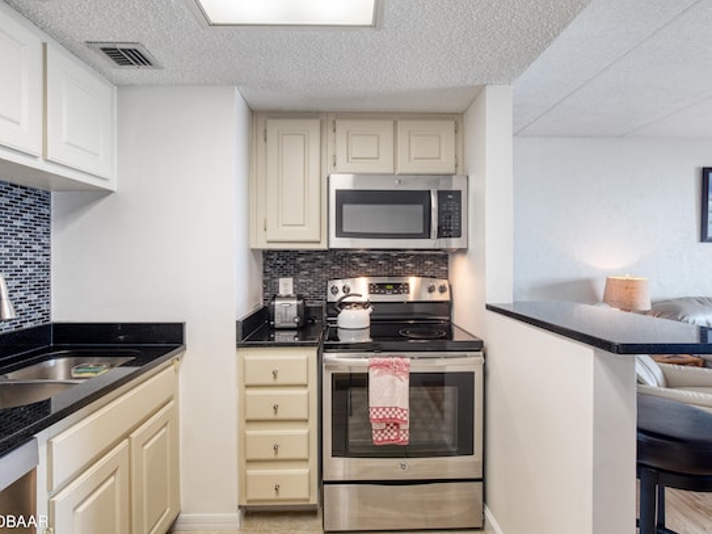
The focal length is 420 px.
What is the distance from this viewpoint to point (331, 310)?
2.60m

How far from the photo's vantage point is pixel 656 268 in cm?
332

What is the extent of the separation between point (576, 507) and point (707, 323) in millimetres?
2629

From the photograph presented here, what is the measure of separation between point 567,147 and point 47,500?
3.69 meters

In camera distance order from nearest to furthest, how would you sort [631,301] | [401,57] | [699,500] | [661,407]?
[661,407] < [401,57] < [699,500] < [631,301]

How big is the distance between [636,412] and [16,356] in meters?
2.32

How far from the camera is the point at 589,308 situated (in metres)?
1.77

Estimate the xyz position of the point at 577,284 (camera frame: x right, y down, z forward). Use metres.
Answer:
(1.78, 0.14, 3.31)

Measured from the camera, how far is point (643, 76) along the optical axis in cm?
222

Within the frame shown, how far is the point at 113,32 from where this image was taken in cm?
156

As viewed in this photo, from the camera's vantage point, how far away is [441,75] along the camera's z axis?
1.91 m

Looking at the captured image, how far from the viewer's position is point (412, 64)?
1.81 metres

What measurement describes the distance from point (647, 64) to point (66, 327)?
3.14m

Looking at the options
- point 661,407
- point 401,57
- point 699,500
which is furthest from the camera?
point 699,500

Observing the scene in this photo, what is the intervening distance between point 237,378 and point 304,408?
355 mm

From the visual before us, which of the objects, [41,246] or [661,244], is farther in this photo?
[661,244]

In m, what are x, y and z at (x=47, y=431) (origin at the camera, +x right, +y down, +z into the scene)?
(-0.82, 0.44, 1.13)

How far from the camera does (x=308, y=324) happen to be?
2.58 m

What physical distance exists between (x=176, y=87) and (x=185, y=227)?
26.7 inches

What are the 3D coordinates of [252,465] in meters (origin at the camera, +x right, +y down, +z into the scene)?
(-0.50, 0.97, 2.04)

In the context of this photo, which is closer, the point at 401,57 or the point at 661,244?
the point at 401,57

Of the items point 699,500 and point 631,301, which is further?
point 631,301

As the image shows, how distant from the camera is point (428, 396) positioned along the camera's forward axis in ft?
6.44
